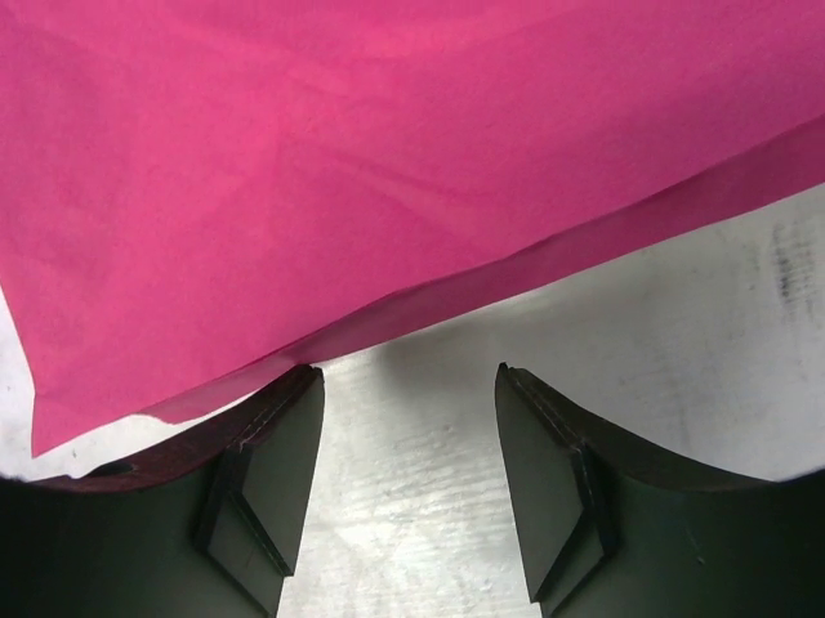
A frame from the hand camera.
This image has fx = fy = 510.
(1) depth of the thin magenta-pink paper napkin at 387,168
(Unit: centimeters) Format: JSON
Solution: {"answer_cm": 11.5}
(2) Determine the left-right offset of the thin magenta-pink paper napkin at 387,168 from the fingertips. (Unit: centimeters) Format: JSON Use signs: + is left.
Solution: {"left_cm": 0.2}
